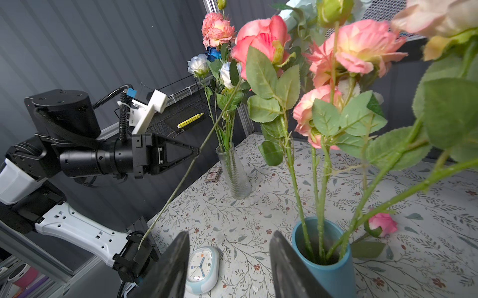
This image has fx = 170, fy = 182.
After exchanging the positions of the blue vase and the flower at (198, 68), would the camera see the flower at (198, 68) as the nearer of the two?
yes
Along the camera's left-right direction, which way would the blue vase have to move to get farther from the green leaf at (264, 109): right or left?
right
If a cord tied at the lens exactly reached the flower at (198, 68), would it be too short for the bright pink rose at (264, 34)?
no
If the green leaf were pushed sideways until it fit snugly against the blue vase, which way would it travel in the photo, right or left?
right
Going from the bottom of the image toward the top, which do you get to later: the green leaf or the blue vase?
the green leaf
